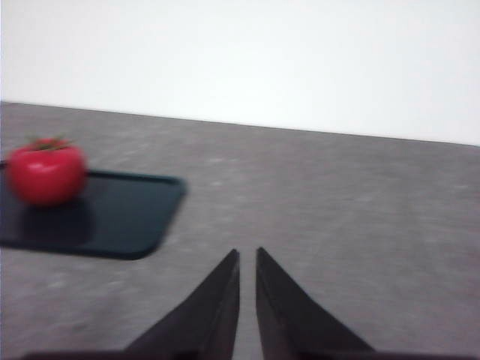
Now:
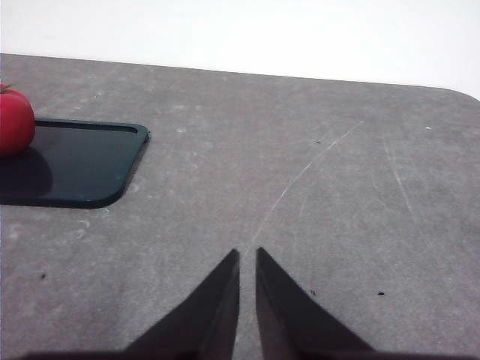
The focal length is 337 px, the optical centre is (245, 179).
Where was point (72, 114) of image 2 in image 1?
[118, 166]
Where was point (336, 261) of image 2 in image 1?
[366, 329]
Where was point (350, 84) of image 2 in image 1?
[382, 139]
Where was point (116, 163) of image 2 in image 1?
[154, 215]
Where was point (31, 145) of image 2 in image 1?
[80, 195]
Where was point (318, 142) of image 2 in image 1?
[348, 199]
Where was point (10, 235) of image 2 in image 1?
[53, 284]
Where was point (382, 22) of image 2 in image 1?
[413, 82]
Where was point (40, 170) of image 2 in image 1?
[87, 220]
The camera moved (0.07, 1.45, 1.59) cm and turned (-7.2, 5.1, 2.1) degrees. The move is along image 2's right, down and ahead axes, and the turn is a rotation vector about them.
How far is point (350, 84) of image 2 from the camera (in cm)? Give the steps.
Same point in image 1: (382, 139)
Lens distortion: small
Corrected for the turn = (382, 139) rotated by (7.2, -5.1, -2.1) degrees = (349, 93)
Parallax in y = 93 − 84 = 9 px, too small to triangulate
Estimated depth ≈ 69.1 cm
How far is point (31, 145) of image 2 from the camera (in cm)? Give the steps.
Same point in image 1: (80, 195)
Lens distortion: small
Corrected for the turn = (80, 195) rotated by (7.2, -5.1, -2.1) degrees = (41, 159)
Parallax in y = 159 − 145 = 14 px
Pixels from centre = 159 − 179 = -20 px
Depth = (focal length × move down − pixels from centre × move ahead) ÷ parallax = (337 × 1.45 − (-20) × 1.59) ÷ 14 = (488.65 − (-31.8)) ÷ 14 = 520.45 ÷ 14 = 37.2 cm
